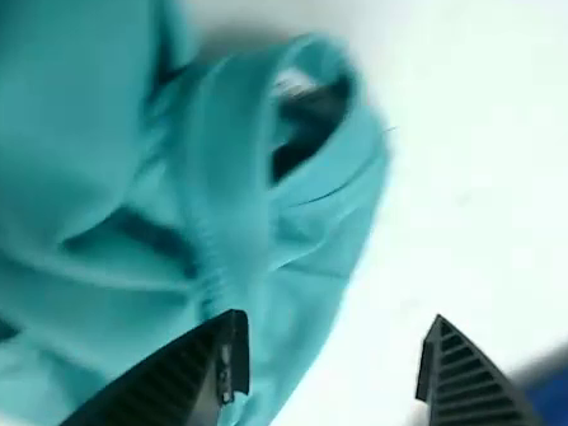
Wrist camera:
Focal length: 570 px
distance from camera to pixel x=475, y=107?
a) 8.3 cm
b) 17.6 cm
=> b
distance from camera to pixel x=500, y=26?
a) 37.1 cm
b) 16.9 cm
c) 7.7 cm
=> b
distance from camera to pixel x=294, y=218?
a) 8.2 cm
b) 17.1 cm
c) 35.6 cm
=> b
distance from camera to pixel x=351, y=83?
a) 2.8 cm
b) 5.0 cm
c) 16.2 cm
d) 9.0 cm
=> c
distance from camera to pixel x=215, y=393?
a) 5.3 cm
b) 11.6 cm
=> b
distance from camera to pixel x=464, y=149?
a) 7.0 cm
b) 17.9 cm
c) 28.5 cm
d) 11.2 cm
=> b
